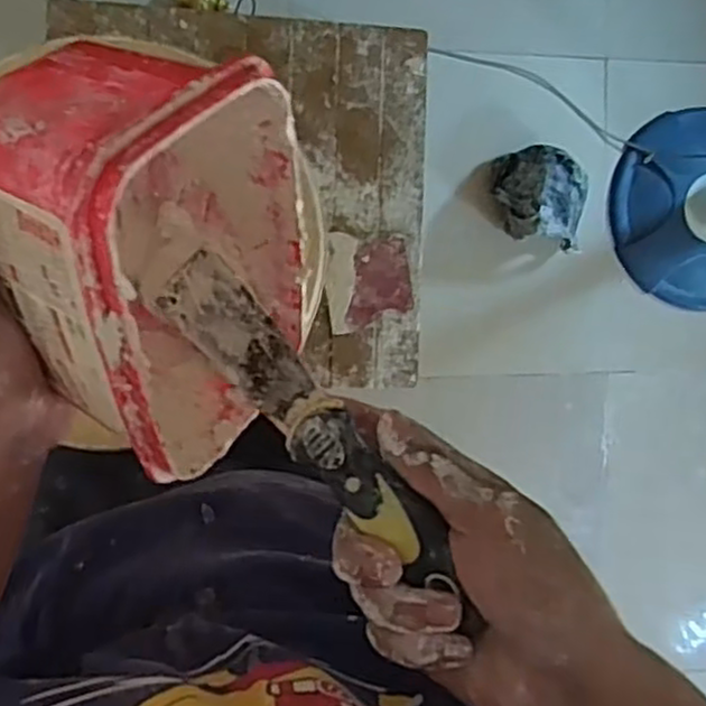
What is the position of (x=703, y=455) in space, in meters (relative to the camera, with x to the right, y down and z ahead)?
(0.715, 0.207, 1.629)

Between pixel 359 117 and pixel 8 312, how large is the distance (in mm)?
739

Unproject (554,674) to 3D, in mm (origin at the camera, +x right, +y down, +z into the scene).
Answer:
(75, 118, 304)

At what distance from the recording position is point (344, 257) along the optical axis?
98.7 centimetres

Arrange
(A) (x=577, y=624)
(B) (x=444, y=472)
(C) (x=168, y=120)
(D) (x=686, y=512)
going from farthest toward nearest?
(D) (x=686, y=512), (B) (x=444, y=472), (A) (x=577, y=624), (C) (x=168, y=120)

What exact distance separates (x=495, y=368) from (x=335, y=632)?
1177 millimetres

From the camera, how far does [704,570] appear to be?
5.570 ft

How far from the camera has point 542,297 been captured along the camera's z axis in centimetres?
152.7

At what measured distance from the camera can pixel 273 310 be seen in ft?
1.21

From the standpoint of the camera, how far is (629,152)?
148.5cm

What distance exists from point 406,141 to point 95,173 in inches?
31.21

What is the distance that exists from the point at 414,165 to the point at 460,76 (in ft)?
1.82

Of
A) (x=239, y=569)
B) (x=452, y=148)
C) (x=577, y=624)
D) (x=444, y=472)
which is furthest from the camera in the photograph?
(x=452, y=148)

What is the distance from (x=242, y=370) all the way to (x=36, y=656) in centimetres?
19.7

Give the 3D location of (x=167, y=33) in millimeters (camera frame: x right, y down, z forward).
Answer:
(-222, -383, 933)

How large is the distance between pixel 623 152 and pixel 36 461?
1.38 metres

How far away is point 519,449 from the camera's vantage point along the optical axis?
1.55 m

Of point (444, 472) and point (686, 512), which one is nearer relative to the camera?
point (444, 472)

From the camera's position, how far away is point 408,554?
1.087 ft

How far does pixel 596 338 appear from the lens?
1557 millimetres

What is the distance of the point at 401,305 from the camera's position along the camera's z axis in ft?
3.29
